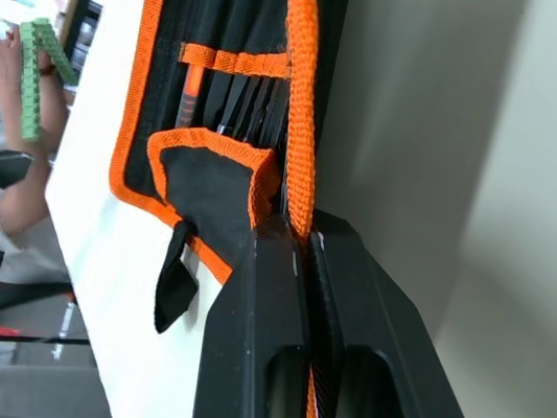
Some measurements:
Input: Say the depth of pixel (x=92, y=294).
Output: 35.0 cm from the camera.
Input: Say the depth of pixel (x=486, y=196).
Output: 10.1 cm from the camera.
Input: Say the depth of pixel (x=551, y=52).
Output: 9.6 cm from the camera.
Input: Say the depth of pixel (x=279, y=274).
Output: 6.7 cm from the camera.
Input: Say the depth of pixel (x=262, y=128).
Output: 14.9 cm from the camera.
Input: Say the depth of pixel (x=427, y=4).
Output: 12.5 cm from the camera.
